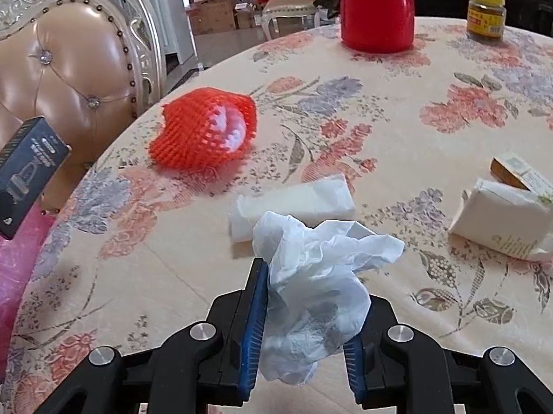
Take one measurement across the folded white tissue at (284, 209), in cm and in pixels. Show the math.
Actual span: about 9.3 cm
Opposite edges: (229, 222), (350, 194)
Span in pixels = sqrt((350 - 229)^2 + (222 - 194)^2) = 124 px
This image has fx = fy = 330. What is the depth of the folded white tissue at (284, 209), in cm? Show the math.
Depth = focal length * actual span / span in pixels = 330 * 9.3 / 124 = 24.8 cm
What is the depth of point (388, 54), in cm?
53.5
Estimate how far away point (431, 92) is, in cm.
42.2
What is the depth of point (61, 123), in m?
0.469
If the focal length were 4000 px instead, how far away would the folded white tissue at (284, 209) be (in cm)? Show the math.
Depth = focal length * actual span / span in pixels = 4000 * 9.3 / 124 = 300.0 cm
